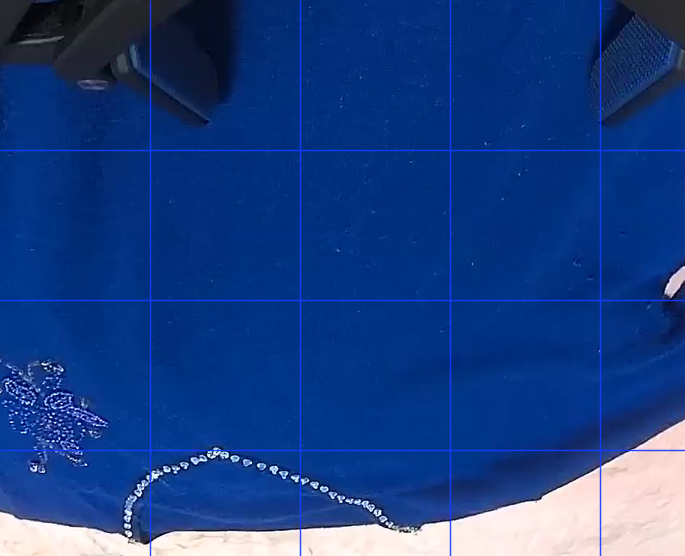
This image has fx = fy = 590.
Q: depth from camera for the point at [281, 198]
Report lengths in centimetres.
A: 17.7 centimetres.
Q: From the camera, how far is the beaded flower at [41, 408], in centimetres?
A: 25.9 centimetres.
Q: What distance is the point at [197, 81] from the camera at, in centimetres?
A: 12.6 centimetres.
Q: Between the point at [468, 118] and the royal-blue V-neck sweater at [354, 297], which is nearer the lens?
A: The point at [468, 118].
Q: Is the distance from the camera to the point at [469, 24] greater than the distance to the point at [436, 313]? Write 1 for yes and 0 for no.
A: 0
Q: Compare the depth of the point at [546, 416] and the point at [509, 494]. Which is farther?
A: The point at [509, 494].
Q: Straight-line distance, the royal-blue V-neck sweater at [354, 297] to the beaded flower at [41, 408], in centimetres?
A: 17.2 centimetres.
